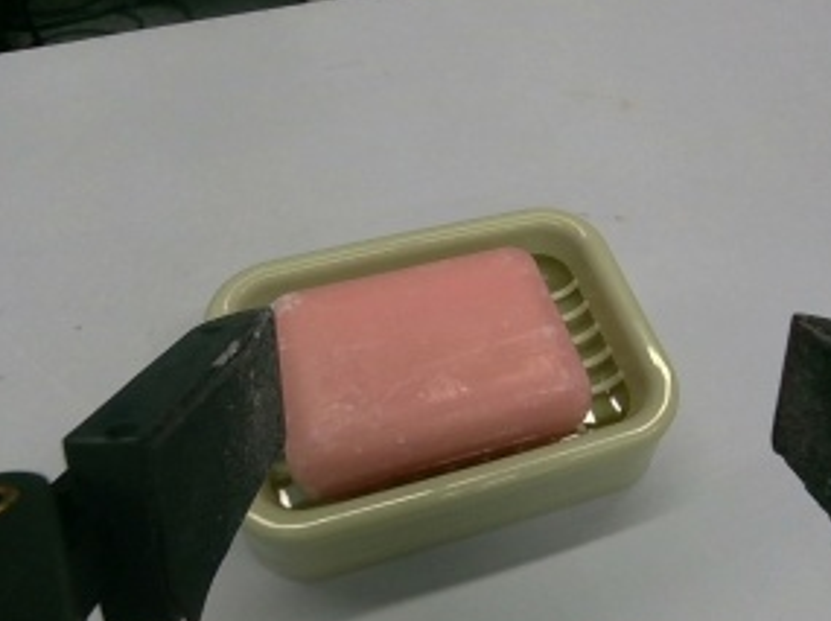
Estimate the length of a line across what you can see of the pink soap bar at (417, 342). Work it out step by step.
Physical size ~ 5.4 cm
Opposite edges: (399, 269), (449, 467)
Size in pixels = sqrt((449 - 399)**2 + (467 - 269)**2) = 204 px
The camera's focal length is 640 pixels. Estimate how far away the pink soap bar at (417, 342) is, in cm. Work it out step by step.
Depth = focal length * physical size / size in pixels = 640 * 5.4 / 204 = 16.9 cm
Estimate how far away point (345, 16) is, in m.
0.32
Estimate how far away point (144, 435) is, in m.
0.06
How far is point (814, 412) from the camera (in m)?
0.09
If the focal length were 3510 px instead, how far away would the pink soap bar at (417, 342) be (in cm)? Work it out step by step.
Depth = focal length * physical size / size in pixels = 3510 * 5.4 / 204 = 92.9 cm
